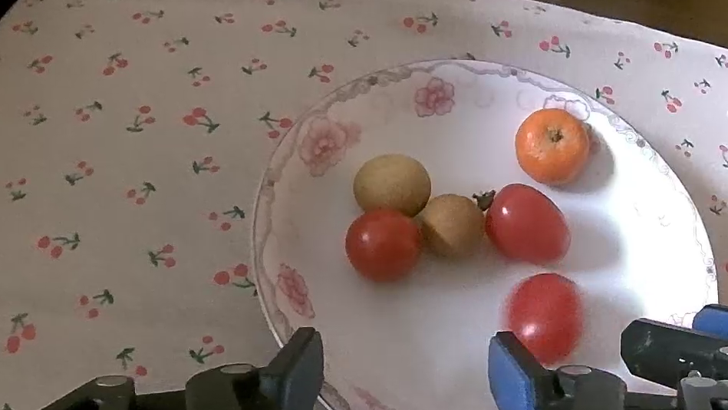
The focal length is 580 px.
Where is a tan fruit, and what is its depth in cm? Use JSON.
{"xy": [392, 180], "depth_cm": 22.4}
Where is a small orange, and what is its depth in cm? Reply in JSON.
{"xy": [554, 141], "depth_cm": 24.4}
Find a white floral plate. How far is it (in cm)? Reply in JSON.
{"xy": [404, 345], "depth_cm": 21.0}
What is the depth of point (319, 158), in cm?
23.1
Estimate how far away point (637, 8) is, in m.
0.880
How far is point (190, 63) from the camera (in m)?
0.283
